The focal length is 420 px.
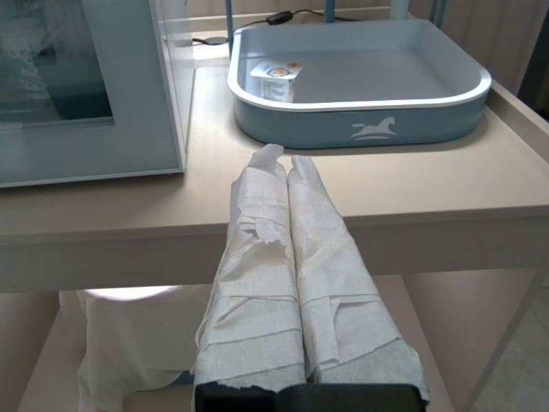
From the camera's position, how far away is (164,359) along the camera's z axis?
2.427ft

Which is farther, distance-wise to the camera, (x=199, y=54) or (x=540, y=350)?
(x=540, y=350)

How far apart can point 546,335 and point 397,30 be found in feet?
3.616

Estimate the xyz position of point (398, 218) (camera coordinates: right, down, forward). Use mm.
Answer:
(129, 13, 454)

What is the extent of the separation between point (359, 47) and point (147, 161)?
516 mm

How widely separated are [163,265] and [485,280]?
0.504 m

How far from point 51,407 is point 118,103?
2.172ft

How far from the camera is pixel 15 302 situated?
30.66 inches

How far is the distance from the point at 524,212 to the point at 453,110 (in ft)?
0.483

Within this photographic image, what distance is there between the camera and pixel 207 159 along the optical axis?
0.524 m

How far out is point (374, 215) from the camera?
449 millimetres

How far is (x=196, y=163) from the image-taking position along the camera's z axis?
1.704ft

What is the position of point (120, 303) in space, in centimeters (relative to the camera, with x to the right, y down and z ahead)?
(-25.4, 16.0, 67.7)

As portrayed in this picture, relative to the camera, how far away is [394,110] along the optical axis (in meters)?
0.518

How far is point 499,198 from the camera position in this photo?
47.0 centimetres

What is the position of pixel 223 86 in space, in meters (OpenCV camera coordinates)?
(-0.085, -0.195, 0.686)

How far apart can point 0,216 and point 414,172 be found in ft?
1.550

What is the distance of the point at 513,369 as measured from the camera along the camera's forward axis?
1.267 metres

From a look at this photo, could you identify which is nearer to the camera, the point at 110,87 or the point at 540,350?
the point at 110,87

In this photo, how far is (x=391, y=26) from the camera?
2.608 feet

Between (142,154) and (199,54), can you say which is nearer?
(142,154)

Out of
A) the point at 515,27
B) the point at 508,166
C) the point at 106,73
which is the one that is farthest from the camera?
the point at 515,27

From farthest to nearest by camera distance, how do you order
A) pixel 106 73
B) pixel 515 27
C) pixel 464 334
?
pixel 515 27
pixel 464 334
pixel 106 73
